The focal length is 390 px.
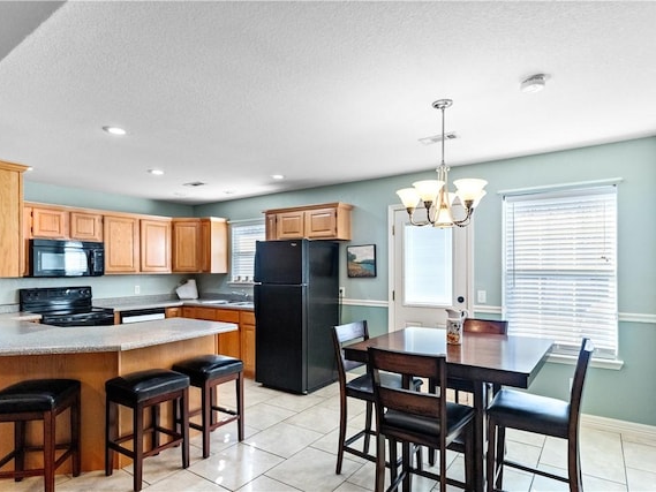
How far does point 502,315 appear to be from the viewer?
12.5 feet

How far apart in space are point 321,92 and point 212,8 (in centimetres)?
89

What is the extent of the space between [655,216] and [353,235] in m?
2.85

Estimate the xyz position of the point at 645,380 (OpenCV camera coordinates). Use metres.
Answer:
(2.57, 1.09, 3.19)

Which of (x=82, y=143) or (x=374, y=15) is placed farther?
(x=82, y=143)

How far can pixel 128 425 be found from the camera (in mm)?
2782

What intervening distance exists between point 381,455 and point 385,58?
2.10 metres

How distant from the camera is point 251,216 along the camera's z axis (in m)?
5.87

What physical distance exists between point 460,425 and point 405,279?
8.07 feet

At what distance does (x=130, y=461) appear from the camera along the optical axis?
9.12 ft

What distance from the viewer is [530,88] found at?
223cm

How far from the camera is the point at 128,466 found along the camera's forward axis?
8.92 ft

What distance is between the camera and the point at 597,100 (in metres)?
2.51

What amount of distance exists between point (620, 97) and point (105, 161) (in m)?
4.25

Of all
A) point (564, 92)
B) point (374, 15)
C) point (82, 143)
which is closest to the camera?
point (374, 15)

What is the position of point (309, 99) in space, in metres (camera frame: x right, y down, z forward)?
(-0.12, -0.92, 2.45)

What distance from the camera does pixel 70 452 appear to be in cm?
250

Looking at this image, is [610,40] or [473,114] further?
[473,114]

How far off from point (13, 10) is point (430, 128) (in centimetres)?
250

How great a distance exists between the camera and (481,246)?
13.0 ft

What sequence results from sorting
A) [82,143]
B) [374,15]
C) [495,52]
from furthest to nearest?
1. [82,143]
2. [495,52]
3. [374,15]

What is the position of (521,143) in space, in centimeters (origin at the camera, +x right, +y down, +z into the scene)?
(166, -88, 336)

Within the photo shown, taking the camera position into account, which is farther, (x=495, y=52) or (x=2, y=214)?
(x=2, y=214)
